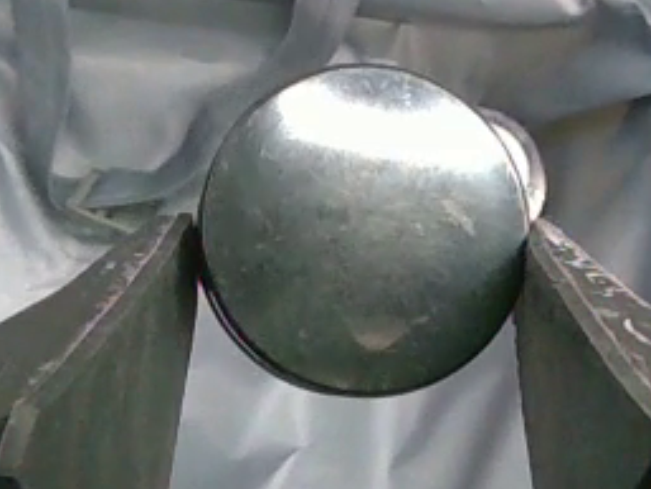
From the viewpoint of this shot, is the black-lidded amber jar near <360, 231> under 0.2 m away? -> yes
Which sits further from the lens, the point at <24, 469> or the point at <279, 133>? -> the point at <279, 133>
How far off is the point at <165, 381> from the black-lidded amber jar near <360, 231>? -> about 0.033 m
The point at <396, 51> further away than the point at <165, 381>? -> yes
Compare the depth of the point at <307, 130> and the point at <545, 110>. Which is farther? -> the point at <545, 110>
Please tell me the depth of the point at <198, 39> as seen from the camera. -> about 0.394 m
